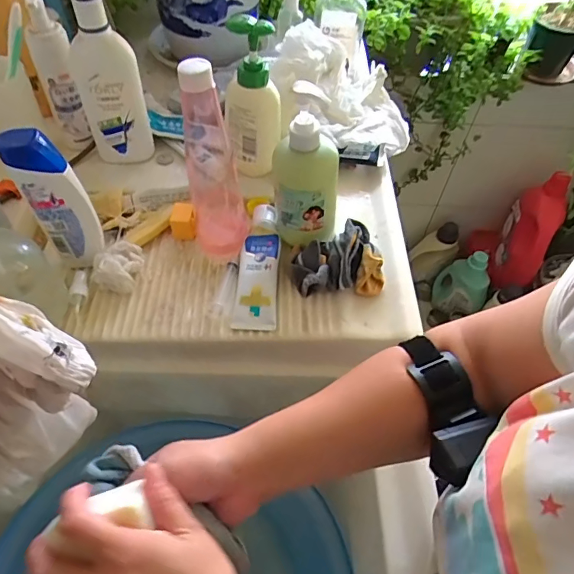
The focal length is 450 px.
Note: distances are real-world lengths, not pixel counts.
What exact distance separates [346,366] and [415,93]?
38.79 inches

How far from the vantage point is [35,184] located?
1.433 ft

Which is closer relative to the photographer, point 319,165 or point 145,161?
point 319,165

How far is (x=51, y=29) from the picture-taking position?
534 millimetres

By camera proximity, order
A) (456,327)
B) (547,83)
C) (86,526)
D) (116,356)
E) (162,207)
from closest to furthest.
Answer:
(86,526)
(456,327)
(116,356)
(162,207)
(547,83)

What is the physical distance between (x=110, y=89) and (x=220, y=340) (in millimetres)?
326

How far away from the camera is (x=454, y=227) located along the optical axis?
1.642 metres

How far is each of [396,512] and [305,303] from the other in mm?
225

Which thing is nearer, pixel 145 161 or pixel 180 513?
pixel 180 513

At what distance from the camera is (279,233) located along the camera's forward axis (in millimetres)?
536

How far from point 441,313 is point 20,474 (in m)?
1.629

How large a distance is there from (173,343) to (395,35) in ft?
2.836

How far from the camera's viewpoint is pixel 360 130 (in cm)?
63.4

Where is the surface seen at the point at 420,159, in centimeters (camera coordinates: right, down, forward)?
(41.0, -38.8, 141.3)

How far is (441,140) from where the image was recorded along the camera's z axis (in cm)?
136.8

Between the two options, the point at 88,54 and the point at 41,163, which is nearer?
the point at 41,163

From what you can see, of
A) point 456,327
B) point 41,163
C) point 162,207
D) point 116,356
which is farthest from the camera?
point 162,207

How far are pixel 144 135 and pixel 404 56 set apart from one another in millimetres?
717

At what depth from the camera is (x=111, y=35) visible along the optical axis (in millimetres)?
510

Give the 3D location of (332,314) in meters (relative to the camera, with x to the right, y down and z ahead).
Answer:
(0.049, 0.031, 0.494)

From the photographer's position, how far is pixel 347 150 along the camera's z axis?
0.619 meters

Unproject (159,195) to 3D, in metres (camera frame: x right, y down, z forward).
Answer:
(-0.166, -0.118, 0.589)

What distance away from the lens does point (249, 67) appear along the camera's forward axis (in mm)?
513
